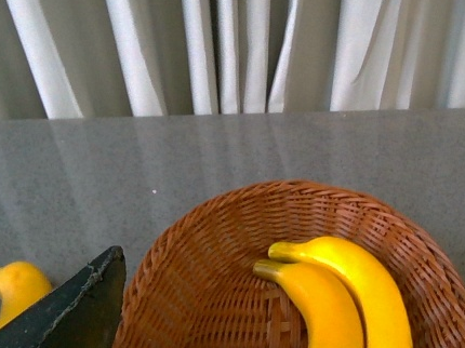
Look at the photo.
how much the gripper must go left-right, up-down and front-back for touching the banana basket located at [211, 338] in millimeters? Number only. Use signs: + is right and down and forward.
(-52, 213, 145)

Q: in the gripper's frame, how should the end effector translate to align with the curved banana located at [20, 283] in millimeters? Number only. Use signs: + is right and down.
(-216, 194)

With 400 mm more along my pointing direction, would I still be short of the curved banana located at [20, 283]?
no

